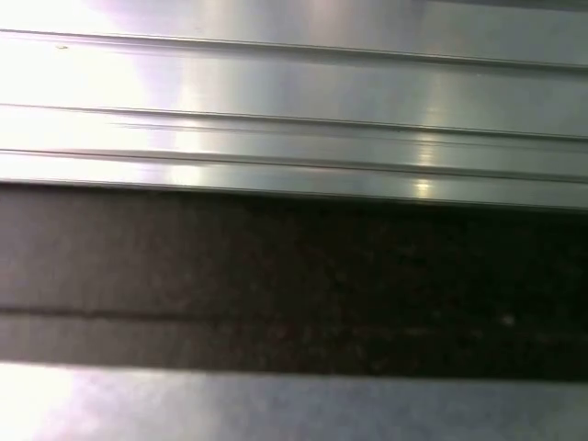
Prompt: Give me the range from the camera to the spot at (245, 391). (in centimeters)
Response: It's 17.3 centimeters away.

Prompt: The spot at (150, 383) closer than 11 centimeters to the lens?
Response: No

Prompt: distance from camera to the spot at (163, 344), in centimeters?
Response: It's about 17.4 centimeters away.

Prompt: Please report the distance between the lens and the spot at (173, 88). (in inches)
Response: Close to 7.8 inches.

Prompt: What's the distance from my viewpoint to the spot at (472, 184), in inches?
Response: Approximately 8.5 inches.

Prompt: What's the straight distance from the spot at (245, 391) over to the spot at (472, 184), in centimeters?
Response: 17.1 centimeters or so.

